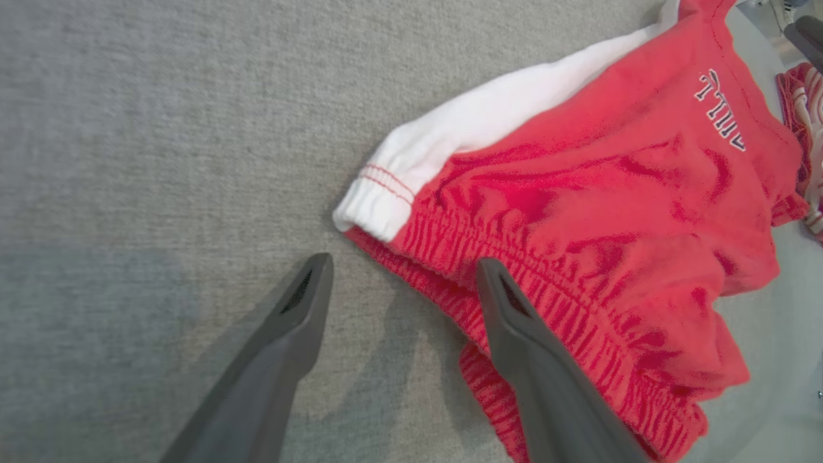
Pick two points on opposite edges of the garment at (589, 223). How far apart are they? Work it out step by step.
Physical span ≈ 14.1 cm
Opposite edges: (530, 93), (691, 444)
Span in pixels = sqrt((691 - 530)^2 + (444 - 93)^2) = 386 px
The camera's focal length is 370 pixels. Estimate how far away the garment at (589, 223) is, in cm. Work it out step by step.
Depth = focal length * physical span / span in pixels = 370 * 14.1 / 386 = 13.5 cm
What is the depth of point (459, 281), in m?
0.109
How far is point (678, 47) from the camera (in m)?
0.178
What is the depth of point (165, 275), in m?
0.086
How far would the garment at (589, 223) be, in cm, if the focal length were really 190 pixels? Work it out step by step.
Depth = focal length * physical span / span in pixels = 190 * 14.1 / 386 = 6.9 cm
